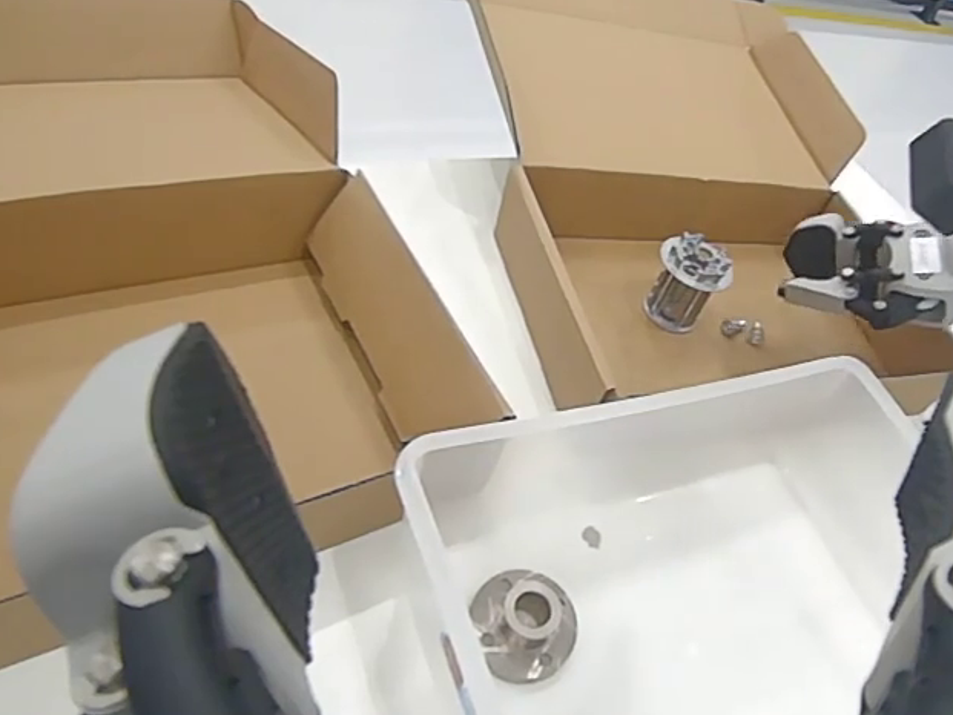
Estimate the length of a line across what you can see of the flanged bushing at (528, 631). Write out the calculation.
Real size ≈ 5.8 cm
Edge pixels: (508, 571), (545, 682)
Apparent size = √((545 − 508)² + (682 − 571)²) = 117 px
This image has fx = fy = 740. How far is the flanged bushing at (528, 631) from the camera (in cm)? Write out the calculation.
Distance from the camera = focal length × real size / apparent size = 740 × 5.8 / 117 = 36.7 cm
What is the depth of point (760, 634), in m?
0.424
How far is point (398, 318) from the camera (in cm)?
43.7
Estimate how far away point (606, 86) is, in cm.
62.3
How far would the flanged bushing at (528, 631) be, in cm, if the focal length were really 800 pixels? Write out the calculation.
Distance from the camera = focal length × real size / apparent size = 800 × 5.8 / 117 = 39.7 cm
